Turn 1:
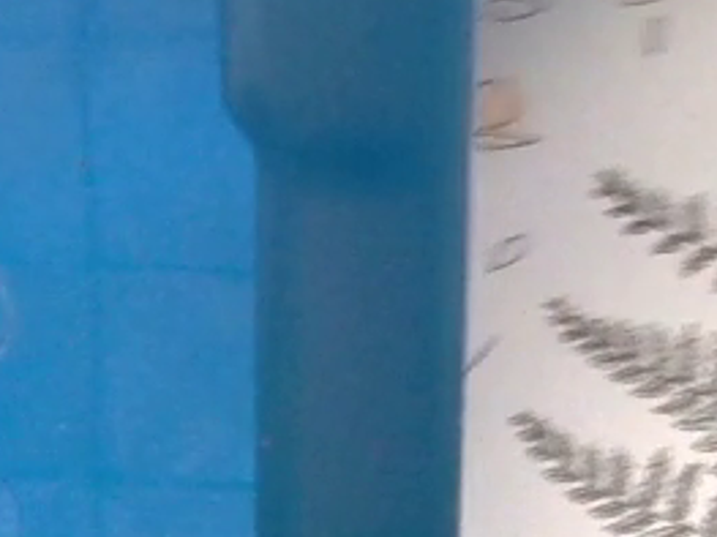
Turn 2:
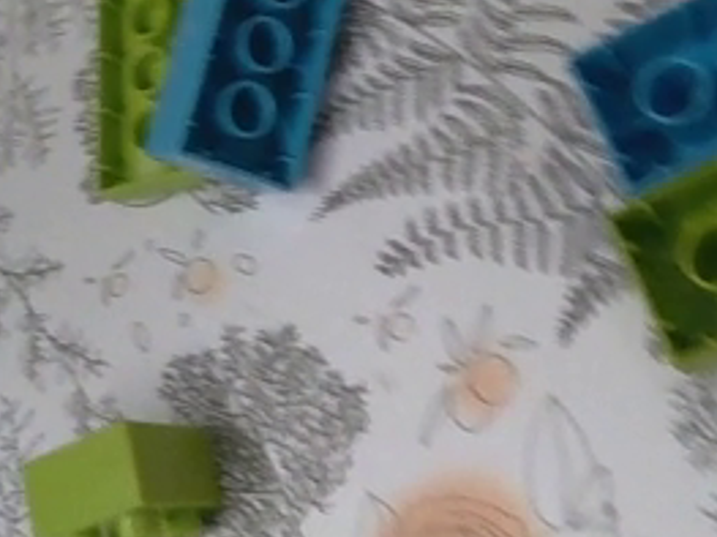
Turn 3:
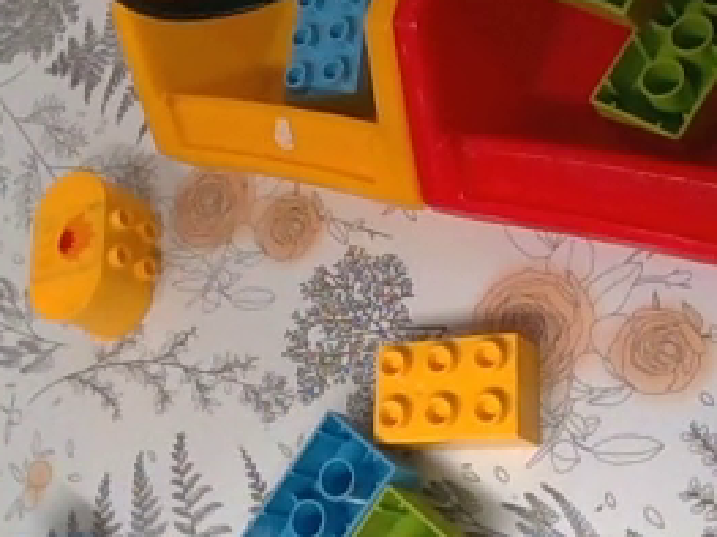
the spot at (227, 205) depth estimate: 17 inches.
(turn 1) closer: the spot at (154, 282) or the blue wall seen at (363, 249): The blue wall seen at (363, 249).
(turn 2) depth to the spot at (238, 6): 10 inches.
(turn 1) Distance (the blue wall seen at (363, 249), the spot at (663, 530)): 5 inches.
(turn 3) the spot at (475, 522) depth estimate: 13 inches.
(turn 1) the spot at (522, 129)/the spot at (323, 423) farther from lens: The spot at (522, 129).
